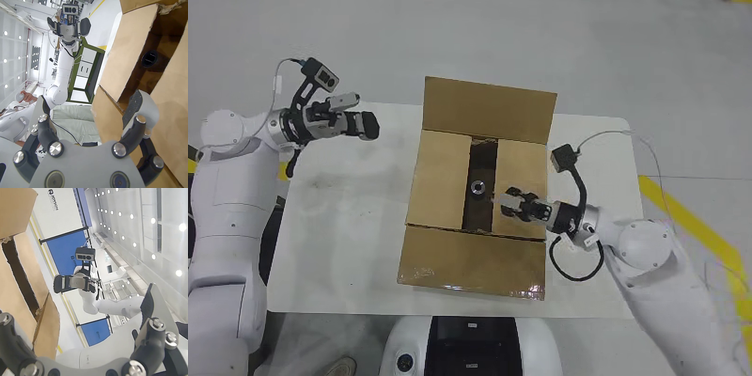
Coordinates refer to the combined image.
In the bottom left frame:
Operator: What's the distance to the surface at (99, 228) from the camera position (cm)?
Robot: about 878.6 cm
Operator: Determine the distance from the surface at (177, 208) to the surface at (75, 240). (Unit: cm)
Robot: about 452.4 cm
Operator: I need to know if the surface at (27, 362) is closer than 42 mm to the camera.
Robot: no
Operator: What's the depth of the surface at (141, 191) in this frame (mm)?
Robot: about 6353 mm
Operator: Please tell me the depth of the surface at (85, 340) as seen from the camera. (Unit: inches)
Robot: about 168.3 in
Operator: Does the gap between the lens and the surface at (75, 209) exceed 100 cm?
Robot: yes
